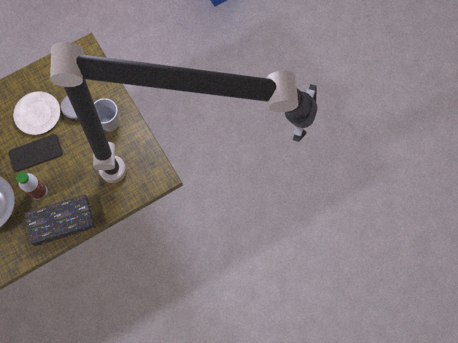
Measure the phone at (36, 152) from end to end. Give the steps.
Physical size ≈ 14.9 cm
Endpoints: (11, 161), (59, 144)
Size in pixels = √((59 − 11)² + (161 − 144)²) = 51 px
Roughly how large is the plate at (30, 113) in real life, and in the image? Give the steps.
Physical size ≈ 13.8 cm
Endpoints: (13, 113), (59, 113)
Size in pixels = 59 − 13 = 46 px
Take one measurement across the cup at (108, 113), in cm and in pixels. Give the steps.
Physical size ≈ 9.7 cm
Endpoints: (103, 99), (114, 129)
Size in pixels = √((114 − 103)² + (129 − 99)²) = 32 px
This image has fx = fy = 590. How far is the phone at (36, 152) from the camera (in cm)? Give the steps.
Distance from the camera = focal length × physical size / size in pixels = 590 × 14.9 / 51 = 172.4 cm
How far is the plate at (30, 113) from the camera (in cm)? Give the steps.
Distance from the camera = focal length × physical size / size in pixels = 590 × 13.8 / 46 = 177.0 cm
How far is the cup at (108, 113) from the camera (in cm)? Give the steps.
Distance from the camera = focal length × physical size / size in pixels = 590 × 9.7 / 32 = 178.8 cm
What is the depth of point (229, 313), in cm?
245.2
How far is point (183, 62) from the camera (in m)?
2.796
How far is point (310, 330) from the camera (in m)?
2.431
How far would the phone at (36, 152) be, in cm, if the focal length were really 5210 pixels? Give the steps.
Distance from the camera = focal length × physical size / size in pixels = 5210 × 14.9 / 51 = 1522.1 cm
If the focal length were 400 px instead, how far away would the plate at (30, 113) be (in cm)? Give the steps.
Distance from the camera = focal length × physical size / size in pixels = 400 × 13.8 / 46 = 120.0 cm
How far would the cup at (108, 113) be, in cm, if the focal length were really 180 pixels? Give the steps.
Distance from the camera = focal length × physical size / size in pixels = 180 × 9.7 / 32 = 54.6 cm
